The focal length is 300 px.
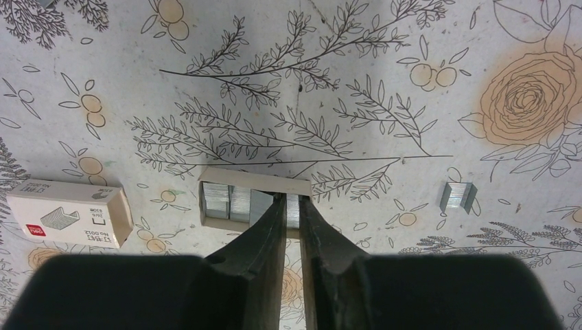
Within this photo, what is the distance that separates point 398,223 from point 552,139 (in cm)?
8.0

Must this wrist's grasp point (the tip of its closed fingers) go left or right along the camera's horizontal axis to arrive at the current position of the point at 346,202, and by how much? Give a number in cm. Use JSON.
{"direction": "right", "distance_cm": 2.9}

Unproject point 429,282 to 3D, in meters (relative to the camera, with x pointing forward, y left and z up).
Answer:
(0.032, -0.015, -0.012)

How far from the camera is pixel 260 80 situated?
0.424ft

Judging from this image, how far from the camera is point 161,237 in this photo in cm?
18.1

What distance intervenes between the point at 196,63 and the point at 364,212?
0.364 feet

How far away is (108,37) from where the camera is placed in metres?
0.12

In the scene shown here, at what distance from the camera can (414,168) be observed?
14.6 cm

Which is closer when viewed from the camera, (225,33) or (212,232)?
(225,33)

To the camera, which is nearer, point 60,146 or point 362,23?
point 362,23

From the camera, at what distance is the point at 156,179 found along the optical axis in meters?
0.16

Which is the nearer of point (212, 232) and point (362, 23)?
point (362, 23)

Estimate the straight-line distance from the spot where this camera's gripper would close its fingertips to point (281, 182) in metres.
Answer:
0.01

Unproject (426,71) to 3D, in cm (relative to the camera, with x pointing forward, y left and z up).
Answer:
(12.3, -5.5, 4.0)

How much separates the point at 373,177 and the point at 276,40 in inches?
3.11

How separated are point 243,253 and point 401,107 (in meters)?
0.09

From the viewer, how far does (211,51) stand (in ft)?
0.41

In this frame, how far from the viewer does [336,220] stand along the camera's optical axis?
16.5 centimetres

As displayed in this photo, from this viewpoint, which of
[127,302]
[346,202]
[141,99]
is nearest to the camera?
[127,302]

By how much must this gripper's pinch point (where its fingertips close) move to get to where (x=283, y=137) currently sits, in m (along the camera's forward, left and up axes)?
(-0.007, 0.004, 0.033)

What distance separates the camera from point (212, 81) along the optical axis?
0.429 feet

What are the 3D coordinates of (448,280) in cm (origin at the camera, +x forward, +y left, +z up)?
(3.2, -1.7, -1.2)

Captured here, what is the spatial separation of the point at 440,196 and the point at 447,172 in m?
0.01

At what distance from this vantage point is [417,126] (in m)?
0.14

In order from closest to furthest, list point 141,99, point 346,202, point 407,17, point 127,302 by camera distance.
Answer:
point 127,302 < point 407,17 < point 141,99 < point 346,202

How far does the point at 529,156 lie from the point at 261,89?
0.423ft

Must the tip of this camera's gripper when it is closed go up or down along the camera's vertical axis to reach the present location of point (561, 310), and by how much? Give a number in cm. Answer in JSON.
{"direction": "down", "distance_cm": 7.3}
